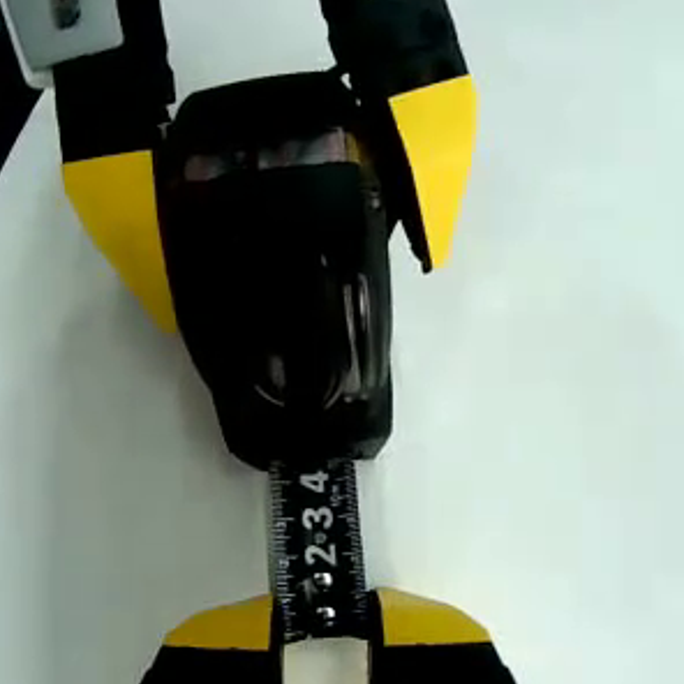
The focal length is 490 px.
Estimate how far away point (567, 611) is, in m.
0.116
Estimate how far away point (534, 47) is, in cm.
22.5
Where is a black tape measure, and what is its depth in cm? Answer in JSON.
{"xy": [315, 500], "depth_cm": 12.4}
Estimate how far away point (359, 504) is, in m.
0.136
